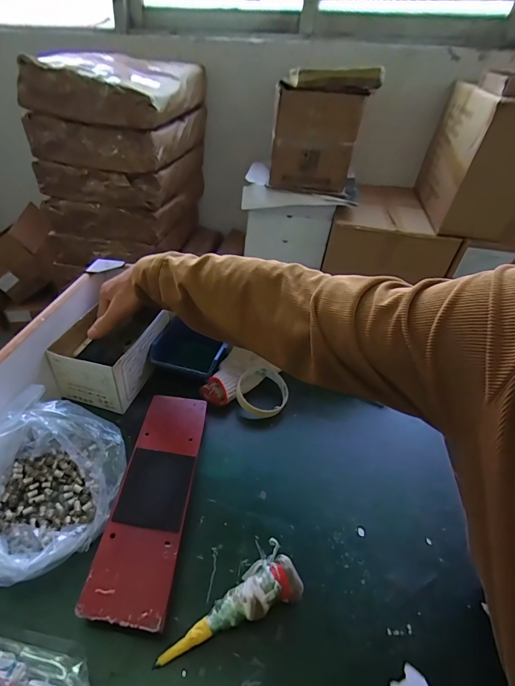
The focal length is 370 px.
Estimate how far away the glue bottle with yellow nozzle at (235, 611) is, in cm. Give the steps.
Edge pixels: (156, 660), (303, 584)
Physical size ≈ 16.2 cm
Size in pixels = √((303 - 156)² + (660 - 584)²) = 165 px
Depth = focal length × physical size / size in pixels = 370 × 16.2 / 165 = 36.3 cm
